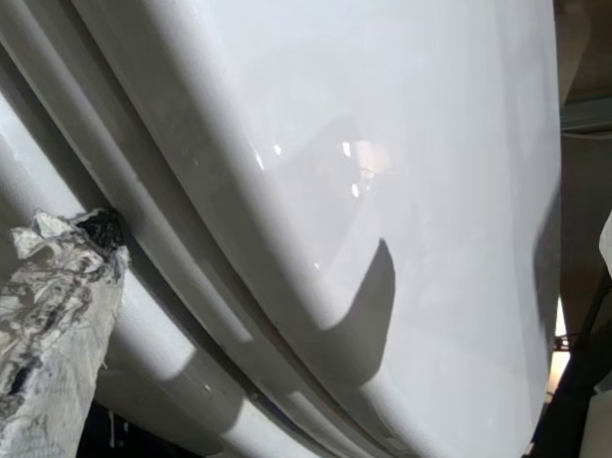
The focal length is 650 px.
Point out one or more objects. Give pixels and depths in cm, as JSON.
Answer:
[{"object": "lid", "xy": [360, 143], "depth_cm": 16.9}]

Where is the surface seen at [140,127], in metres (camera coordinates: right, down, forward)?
(-0.032, -0.019, 0.125)

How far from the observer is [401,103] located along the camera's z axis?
19.3cm

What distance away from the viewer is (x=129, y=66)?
0.115 metres

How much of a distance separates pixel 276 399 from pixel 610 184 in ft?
3.780

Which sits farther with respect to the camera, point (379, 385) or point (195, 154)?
point (379, 385)

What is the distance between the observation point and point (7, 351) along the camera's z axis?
9.2 cm

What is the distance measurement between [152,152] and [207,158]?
1.1 centimetres

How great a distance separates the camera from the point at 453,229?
23.5 cm

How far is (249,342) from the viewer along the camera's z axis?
0.166 m

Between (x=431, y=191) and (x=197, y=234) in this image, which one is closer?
(x=197, y=234)

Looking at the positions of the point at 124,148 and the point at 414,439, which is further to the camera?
the point at 414,439

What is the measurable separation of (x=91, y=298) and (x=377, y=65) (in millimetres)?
106

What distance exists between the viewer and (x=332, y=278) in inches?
6.19

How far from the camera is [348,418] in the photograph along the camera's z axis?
19.6 centimetres

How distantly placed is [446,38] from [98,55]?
14.4cm

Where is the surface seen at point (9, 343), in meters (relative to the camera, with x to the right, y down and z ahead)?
(-0.044, 0.017, 0.094)

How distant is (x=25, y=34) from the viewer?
0.111 metres
